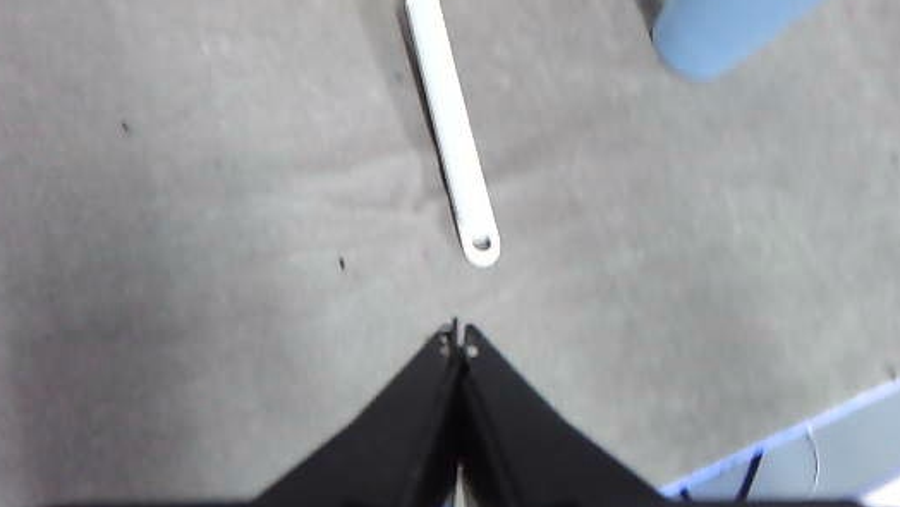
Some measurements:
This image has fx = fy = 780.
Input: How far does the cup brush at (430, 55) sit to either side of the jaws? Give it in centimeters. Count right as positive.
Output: -1.5
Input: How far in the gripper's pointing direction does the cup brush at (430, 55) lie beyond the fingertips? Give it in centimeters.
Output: 31.5
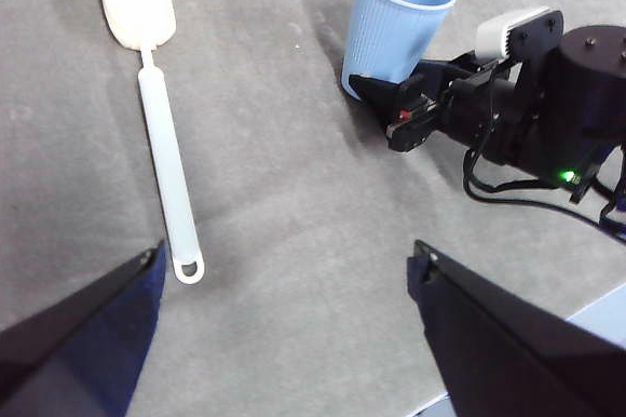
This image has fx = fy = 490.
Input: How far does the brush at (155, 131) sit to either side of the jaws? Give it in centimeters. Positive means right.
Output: -9.7
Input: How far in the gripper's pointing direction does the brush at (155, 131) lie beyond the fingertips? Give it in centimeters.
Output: 22.6
